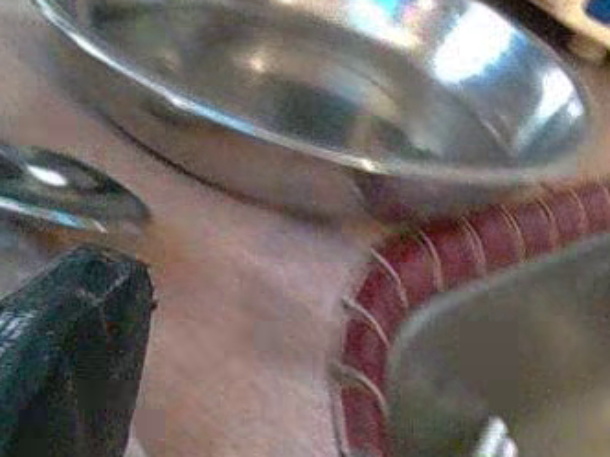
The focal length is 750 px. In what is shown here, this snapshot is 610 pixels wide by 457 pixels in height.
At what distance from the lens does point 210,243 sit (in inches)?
7.20

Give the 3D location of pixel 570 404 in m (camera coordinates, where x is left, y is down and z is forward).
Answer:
(-0.123, 0.082, 0.336)

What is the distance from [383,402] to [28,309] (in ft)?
0.32

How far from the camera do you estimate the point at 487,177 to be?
0.17m

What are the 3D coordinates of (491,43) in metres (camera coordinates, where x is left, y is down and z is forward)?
(-0.070, -0.069, 0.271)

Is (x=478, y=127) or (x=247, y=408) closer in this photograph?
(x=247, y=408)

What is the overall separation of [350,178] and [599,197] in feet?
0.44

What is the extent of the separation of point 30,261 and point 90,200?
0.078ft

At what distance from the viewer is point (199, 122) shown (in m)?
0.16

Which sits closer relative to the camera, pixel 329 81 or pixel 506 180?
pixel 506 180

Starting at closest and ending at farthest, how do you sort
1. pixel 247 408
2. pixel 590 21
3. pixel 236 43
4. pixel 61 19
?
pixel 247 408, pixel 61 19, pixel 236 43, pixel 590 21

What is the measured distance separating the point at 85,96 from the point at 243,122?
0.266 ft

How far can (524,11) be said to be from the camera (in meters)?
0.39

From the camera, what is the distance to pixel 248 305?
0.554ft

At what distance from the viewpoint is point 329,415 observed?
14.9cm

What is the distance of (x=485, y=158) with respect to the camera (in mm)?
242

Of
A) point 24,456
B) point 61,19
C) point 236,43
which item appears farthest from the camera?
point 236,43

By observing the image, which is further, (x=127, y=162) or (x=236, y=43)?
(x=236, y=43)

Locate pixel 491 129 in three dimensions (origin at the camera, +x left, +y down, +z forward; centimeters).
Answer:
(-6.5, -3.5, 25.5)

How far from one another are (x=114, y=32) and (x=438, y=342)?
0.14 metres

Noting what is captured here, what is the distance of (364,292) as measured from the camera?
18.1cm

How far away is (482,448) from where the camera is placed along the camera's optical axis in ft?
0.95

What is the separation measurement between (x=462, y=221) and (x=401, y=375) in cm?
5.0
